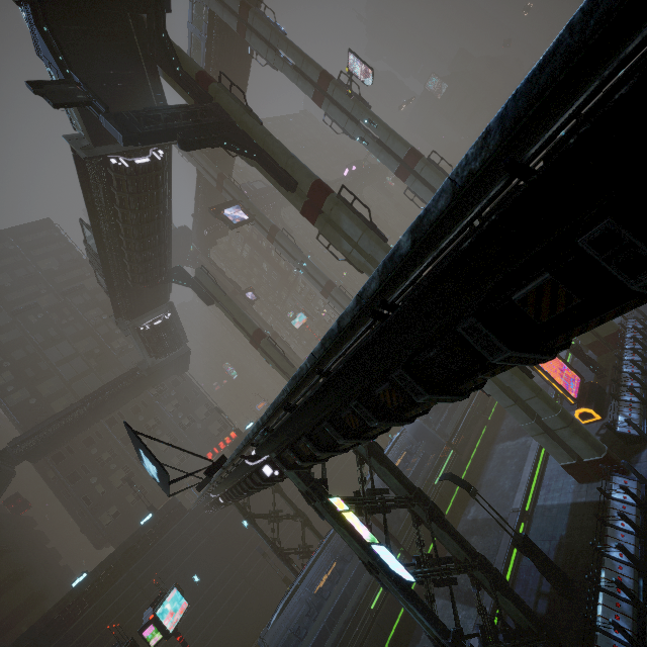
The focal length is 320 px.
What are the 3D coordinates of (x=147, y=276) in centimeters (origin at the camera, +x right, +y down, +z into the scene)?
(-1457, -388, 2672)

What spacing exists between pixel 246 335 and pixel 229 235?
166 feet

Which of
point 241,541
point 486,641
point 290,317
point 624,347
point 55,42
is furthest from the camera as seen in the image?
point 290,317

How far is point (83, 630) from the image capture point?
2480 centimetres

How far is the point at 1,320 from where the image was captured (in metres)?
43.2

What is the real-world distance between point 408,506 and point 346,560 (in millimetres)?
9086

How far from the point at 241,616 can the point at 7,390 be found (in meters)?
36.4

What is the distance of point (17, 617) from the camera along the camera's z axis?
1241 inches

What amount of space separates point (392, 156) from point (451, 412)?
2164 centimetres

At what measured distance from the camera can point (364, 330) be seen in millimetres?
4336

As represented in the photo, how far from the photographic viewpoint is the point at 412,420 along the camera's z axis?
5664 millimetres

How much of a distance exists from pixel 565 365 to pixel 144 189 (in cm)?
2785

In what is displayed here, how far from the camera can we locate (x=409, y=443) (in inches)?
998

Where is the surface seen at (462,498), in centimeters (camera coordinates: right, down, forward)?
(1000, 1261, 2327)

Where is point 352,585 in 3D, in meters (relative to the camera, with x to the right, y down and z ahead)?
(1.75, 15.97, 19.69)

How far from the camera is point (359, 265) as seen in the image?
16.9m

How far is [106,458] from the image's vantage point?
39750 millimetres

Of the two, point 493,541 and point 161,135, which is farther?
point 493,541

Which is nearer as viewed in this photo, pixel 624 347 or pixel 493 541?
pixel 493 541

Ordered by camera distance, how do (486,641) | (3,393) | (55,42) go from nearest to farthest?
(486,641), (55,42), (3,393)

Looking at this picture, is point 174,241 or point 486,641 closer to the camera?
point 486,641

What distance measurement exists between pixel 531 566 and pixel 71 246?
66456 mm

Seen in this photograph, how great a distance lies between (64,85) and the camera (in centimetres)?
1338
